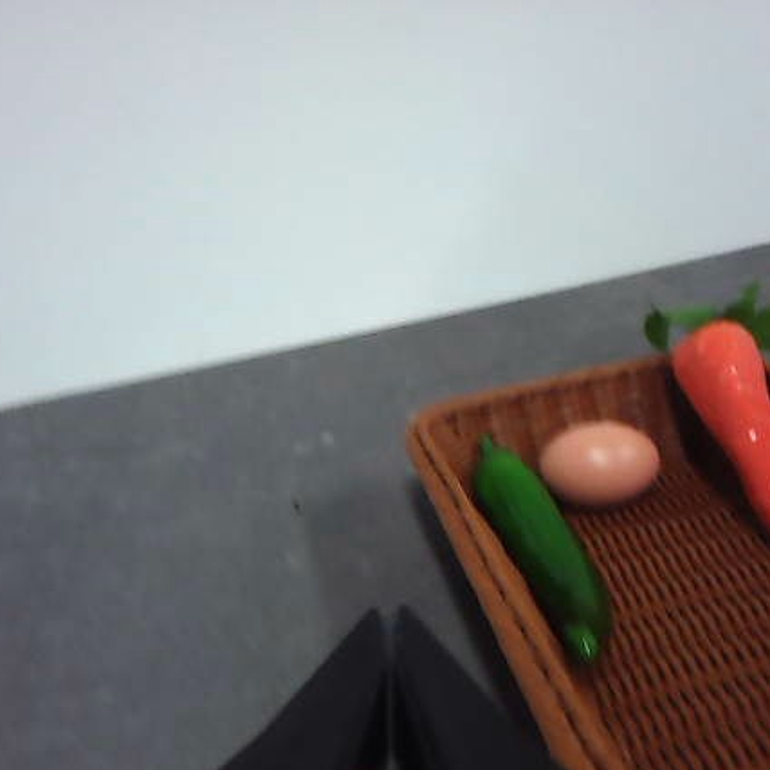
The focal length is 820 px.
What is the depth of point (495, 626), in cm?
28.6
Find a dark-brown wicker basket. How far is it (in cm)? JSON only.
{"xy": [754, 720], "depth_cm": 29.4}
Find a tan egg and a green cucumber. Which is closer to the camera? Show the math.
Tan egg: pixel (601, 462), depth ≈ 40.2 cm
Green cucumber: pixel (540, 541), depth ≈ 36.0 cm
Compare the depths: 36.0 < 40.2
Closer to the camera: green cucumber
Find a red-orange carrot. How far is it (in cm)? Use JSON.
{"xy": [751, 437], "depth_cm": 38.9}
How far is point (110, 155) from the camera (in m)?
0.659
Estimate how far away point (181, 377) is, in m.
0.732
